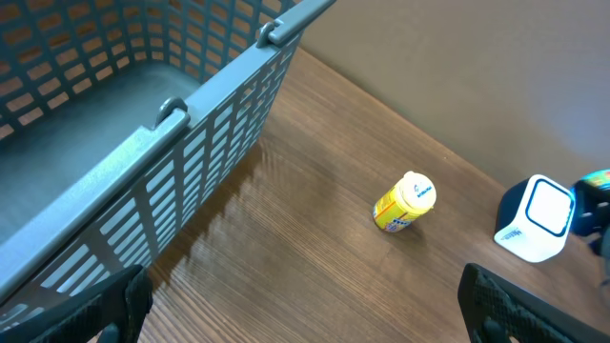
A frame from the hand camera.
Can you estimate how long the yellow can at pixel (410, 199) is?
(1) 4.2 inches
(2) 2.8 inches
1

